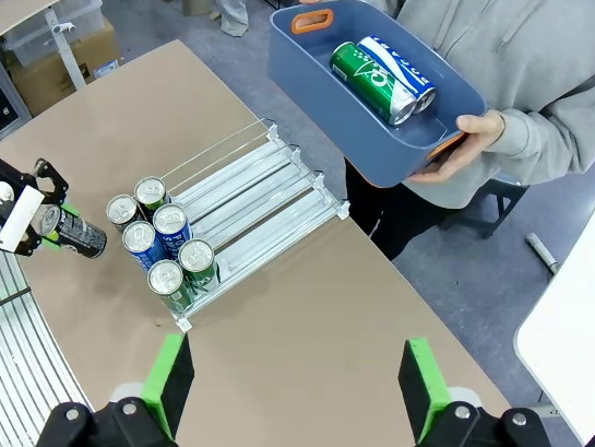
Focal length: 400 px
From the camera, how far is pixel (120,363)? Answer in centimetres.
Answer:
Roughly 60.2 centimetres.
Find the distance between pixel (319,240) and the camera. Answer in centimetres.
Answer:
73.4 centimetres or so.
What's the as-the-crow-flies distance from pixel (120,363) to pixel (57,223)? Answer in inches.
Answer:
Around 10.7 inches.
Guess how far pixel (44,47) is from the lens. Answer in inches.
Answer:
Depth: 59.5 inches.
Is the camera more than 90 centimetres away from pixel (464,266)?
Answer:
Yes.
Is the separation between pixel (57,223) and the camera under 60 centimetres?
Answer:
Yes.
